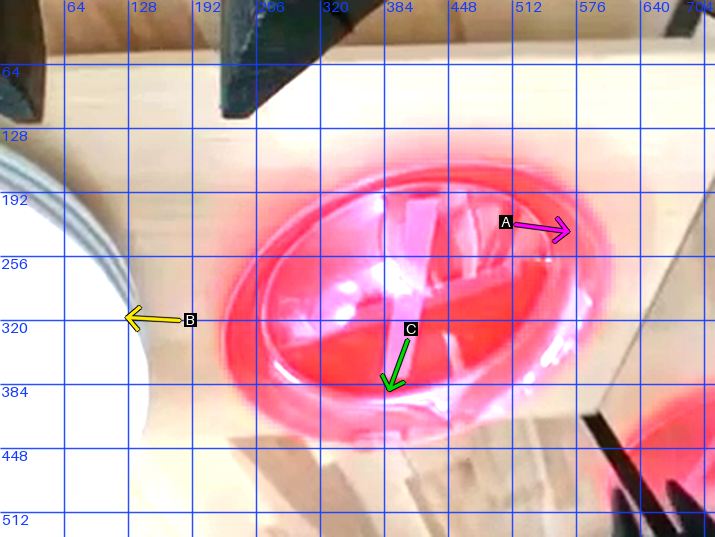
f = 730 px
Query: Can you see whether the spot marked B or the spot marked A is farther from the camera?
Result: the spot marked A
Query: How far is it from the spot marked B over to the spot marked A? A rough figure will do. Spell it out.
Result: eighteen centimetres
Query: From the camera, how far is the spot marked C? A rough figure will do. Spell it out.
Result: thirty-five centimetres
